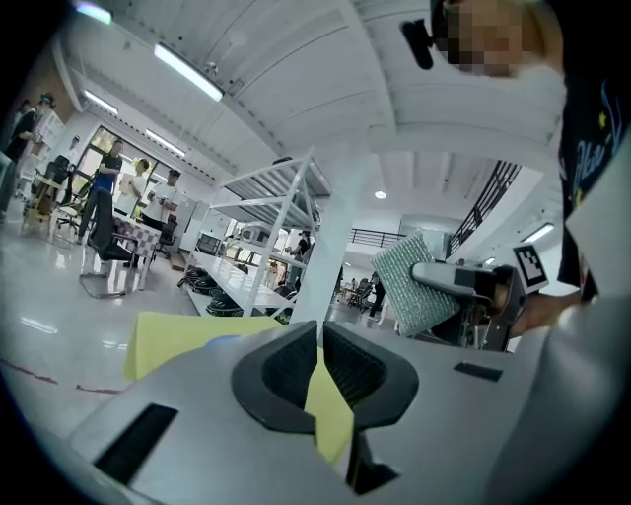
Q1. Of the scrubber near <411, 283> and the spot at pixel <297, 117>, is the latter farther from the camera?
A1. Yes

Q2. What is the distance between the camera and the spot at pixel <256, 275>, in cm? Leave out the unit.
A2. 99.4

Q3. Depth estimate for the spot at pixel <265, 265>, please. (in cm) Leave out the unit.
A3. 101.3

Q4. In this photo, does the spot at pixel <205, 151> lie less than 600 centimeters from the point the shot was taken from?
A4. Yes

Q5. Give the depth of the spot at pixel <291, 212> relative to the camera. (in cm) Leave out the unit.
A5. 140.2

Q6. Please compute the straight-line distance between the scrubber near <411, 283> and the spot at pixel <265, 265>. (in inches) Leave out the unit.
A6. 38.3

